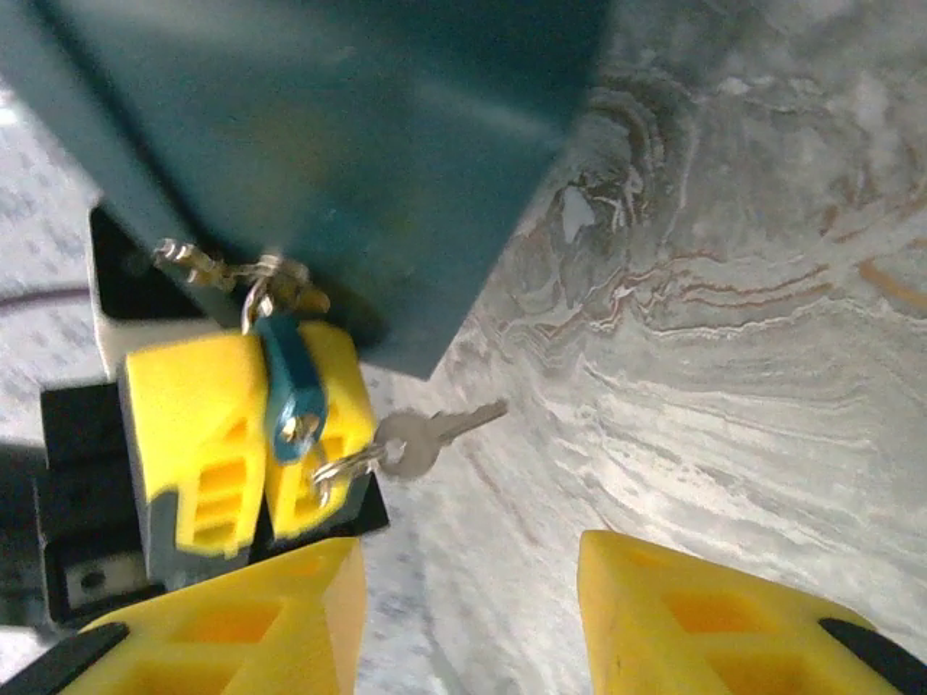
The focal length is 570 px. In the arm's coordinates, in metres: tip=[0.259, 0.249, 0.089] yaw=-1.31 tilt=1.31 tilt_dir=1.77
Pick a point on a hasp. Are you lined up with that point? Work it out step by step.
Hasp: pixel (217, 268)
Spot straight below the gripper: (829, 484)
Error right in the picture ≈ -0.059 m
Error up in the picture ≈ 0.039 m
Picture right, in the arm's axes = (cos(yaw), sin(yaw)) = (cos(-1.31), sin(-1.31)) = (0.258, -0.966)
Picture up, in the arm's axes = (-sin(yaw), cos(yaw)) = (0.966, 0.258)
Move = error right * picture right + error up * picture up = -0.059 * (0.258, -0.966) + 0.039 * (0.966, 0.258) = (0.022, 0.067) m
New position = tip + move = (0.259, 0.249) + (0.022, 0.067) = (0.281, 0.316) m
Length of the move = sqrt(0.022^2 + 0.067^2) = 0.071 m
Lined up (within 0.02 m)? 0.071 >= 0.02, so no
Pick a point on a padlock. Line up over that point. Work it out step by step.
Padlock: pixel (290, 380)
Spot straight below the gripper: (829, 484)
Error right in the picture ≈ -0.037 m
Error up in the picture ≈ 0.021 m
Picture right, in the arm's axes = (cos(yaw), sin(yaw)) = (cos(-1.31), sin(-1.31)) = (0.258, -0.966)
Picture up, in the arm's axes = (-sin(yaw), cos(yaw)) = (0.966, 0.258)
Move = error right * picture right + error up * picture up = -0.037 * (0.258, -0.966) + 0.021 * (0.966, 0.258) = (0.011, 0.041) m
New position = tip + move = (0.259, 0.249) + (0.011, 0.041) = (0.270, 0.290) m
Length of the move = sqrt(0.011^2 + 0.041^2) = 0.042 m
Lined up before moving (within 0.02 m)? 0.042 >= 0.02, so no
